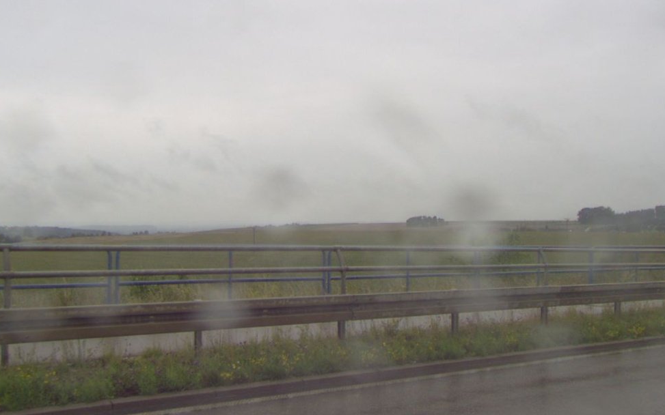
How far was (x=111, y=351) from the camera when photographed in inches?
277

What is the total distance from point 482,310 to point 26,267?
668 centimetres

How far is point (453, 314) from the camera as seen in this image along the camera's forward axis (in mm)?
9724

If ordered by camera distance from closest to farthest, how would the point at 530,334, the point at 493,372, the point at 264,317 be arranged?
the point at 264,317
the point at 493,372
the point at 530,334

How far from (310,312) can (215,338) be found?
44.5 inches

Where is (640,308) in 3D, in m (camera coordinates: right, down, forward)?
(5.60, 1.80, 12.71)

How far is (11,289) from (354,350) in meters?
5.43

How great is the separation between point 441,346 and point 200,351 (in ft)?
9.86

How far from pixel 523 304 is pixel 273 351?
16.2ft

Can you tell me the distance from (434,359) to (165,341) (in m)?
3.20

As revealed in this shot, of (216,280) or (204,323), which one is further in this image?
(216,280)

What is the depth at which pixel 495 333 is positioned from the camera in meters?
9.23

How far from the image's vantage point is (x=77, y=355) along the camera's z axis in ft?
22.2

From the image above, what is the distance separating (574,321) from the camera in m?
10.9

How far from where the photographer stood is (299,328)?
8161mm

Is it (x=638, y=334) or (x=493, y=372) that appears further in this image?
(x=638, y=334)

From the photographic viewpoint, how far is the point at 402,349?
803 centimetres

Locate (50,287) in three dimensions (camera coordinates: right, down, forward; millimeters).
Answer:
(-4285, 1166, 9864)

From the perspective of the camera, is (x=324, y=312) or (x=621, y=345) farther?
(x=621, y=345)

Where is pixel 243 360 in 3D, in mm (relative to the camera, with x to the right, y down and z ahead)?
(-944, 1553, 6998)

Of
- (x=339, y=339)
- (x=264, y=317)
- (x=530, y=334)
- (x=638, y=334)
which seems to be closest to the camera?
(x=264, y=317)

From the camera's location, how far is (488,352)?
28.3 ft

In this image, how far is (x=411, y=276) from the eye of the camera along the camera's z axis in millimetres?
14984
